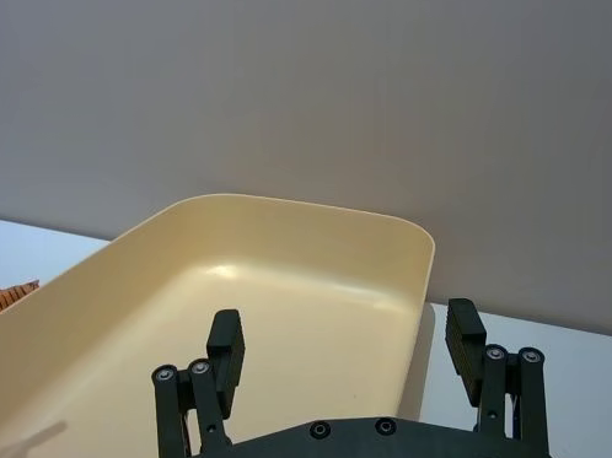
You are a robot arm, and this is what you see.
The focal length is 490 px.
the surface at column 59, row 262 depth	529 mm
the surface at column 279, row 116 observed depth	423 mm
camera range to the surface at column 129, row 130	491 mm
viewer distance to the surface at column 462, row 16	331 mm
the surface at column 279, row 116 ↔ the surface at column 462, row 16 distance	170 mm
